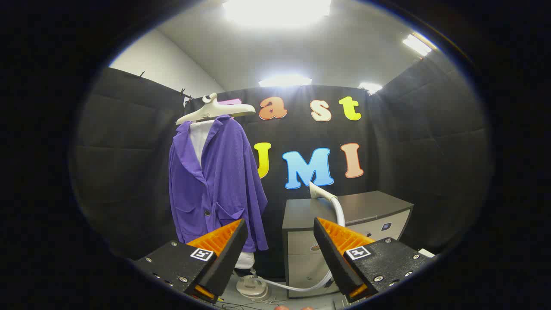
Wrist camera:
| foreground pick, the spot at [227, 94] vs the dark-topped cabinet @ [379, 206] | The dark-topped cabinet @ [379, 206] |
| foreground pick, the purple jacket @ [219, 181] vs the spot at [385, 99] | The purple jacket @ [219, 181] |
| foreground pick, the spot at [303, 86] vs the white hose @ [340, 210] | The white hose @ [340, 210] |
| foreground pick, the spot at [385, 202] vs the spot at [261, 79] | The spot at [385, 202] |
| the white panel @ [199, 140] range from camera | 46.6 centimeters |
